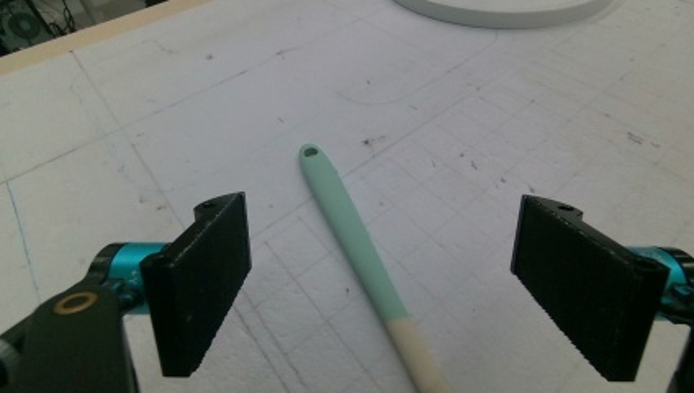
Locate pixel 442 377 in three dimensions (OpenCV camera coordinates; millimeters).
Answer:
(34, 65, 126)

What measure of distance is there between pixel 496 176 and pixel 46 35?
1.61 metres

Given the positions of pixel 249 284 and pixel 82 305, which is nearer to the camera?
pixel 82 305

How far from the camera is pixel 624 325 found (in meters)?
0.07

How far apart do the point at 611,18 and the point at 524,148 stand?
0.574ft

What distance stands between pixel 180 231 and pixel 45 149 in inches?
4.69

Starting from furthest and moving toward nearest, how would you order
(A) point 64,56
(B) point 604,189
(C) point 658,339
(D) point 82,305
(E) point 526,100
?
1. (A) point 64,56
2. (E) point 526,100
3. (B) point 604,189
4. (C) point 658,339
5. (D) point 82,305

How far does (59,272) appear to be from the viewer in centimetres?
16.0

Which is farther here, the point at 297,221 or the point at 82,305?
the point at 297,221

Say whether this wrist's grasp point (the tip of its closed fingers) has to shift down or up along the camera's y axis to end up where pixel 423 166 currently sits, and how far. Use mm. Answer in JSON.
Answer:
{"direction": "up", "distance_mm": 24}

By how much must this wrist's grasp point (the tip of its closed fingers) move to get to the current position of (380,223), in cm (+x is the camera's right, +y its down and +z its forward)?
(0.6, 0.5, 5.4)

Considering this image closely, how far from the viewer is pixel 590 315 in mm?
75

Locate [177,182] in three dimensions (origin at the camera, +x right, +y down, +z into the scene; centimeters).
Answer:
(-9.1, -0.8, 19.0)

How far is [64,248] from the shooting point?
0.551 ft

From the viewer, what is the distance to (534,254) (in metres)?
0.10

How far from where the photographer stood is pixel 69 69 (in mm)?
269

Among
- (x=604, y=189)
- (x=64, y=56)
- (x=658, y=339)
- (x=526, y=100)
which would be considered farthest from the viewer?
(x=64, y=56)

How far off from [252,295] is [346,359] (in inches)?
1.84

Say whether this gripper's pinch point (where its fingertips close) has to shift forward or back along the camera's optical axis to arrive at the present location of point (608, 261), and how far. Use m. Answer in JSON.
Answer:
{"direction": "back", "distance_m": 0.044}

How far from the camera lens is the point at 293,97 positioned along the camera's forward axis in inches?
9.11

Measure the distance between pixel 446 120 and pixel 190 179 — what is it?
0.15m

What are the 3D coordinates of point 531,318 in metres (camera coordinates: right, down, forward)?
(0.071, 0.047, 0.137)

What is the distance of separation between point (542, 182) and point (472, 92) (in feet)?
0.26

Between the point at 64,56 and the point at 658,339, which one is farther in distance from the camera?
the point at 64,56

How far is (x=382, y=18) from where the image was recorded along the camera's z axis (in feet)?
0.96

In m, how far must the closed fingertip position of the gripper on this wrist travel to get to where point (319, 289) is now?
0.05

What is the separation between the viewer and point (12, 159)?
0.21 metres
